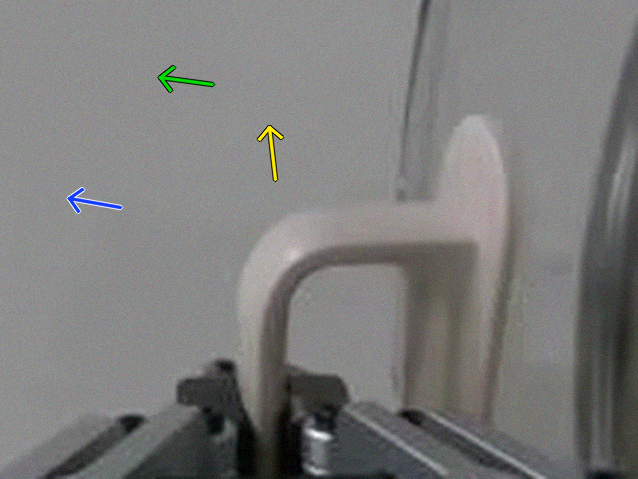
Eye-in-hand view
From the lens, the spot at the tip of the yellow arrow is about 522 mm away.
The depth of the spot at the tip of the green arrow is 511 mm.
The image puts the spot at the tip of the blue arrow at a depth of 522 mm.
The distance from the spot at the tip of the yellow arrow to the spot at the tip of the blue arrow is 117 mm.
